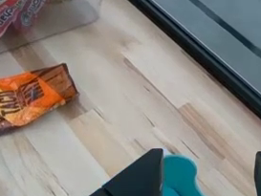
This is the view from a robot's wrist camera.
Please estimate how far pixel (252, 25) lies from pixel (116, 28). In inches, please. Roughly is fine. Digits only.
85
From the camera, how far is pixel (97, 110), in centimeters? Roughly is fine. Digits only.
40
